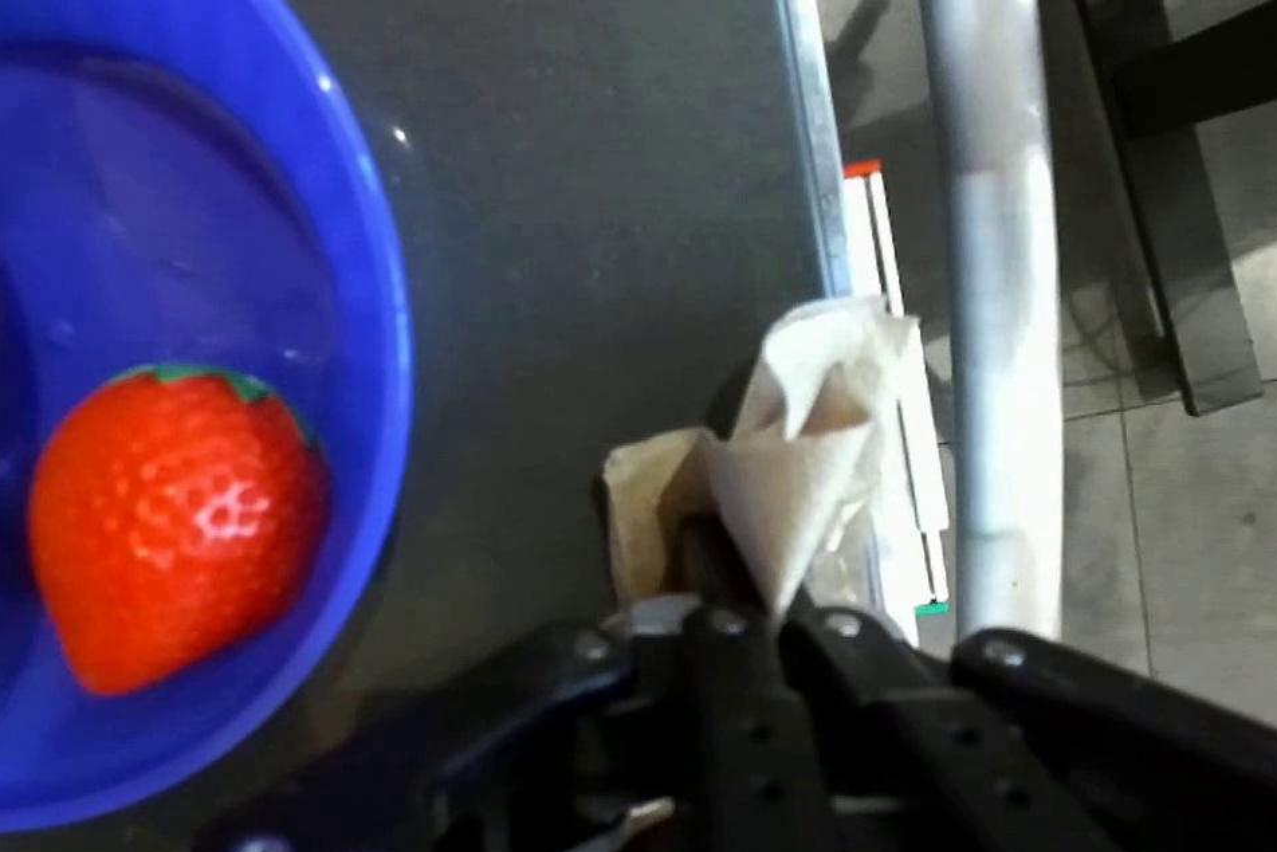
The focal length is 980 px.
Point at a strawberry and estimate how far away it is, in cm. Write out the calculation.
Pixel: (173, 530)
Endpoints: (37, 582), (309, 443)
Apparent span = sqrt((309 - 37)**2 + (582 - 443)**2) = 305 px
Actual span ~ 4.2 cm
Depth = focal length * actual span / apparent span = 980 * 4.2 / 305 = 13.5 cm
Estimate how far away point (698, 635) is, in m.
0.124
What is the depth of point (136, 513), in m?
0.133
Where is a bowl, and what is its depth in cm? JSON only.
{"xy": [313, 173], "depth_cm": 15.0}
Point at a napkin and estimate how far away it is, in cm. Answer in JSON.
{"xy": [817, 435], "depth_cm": 13.7}
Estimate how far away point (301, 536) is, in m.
0.147
